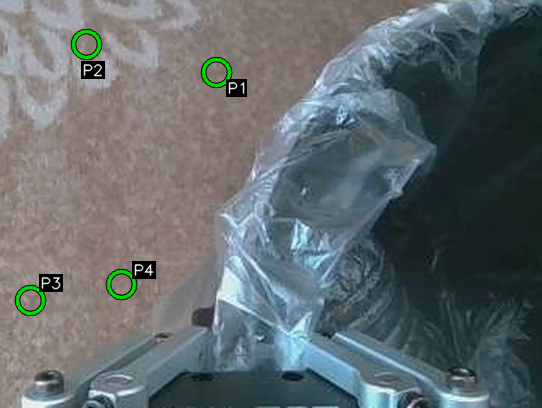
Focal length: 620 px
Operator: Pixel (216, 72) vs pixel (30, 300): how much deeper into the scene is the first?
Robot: 9.6 centimetres
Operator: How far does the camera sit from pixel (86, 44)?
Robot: 49.7 centimetres
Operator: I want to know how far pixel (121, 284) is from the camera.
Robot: 43.7 centimetres
